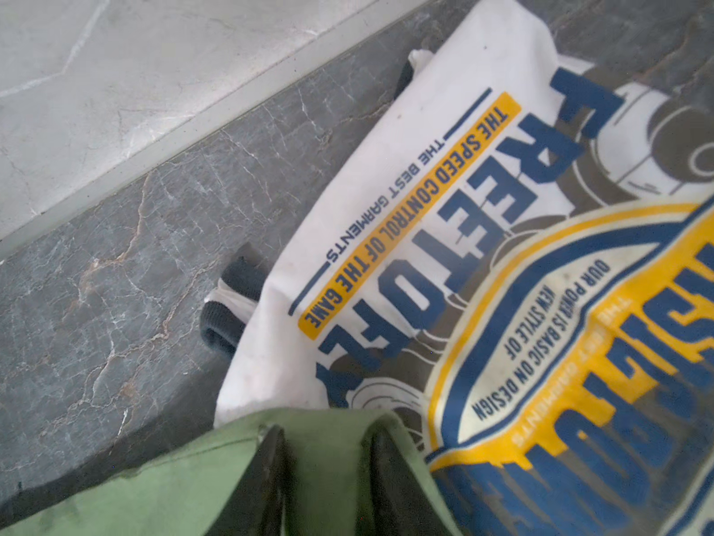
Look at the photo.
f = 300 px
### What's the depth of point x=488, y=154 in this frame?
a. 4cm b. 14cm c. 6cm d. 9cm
b

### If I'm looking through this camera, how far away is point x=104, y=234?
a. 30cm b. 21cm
b

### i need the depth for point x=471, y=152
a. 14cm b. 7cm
a

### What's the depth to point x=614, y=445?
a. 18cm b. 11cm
b

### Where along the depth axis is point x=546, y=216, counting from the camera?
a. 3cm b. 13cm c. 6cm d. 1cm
b

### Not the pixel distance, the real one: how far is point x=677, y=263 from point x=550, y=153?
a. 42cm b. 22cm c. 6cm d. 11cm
c

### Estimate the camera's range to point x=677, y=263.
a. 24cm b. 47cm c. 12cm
c

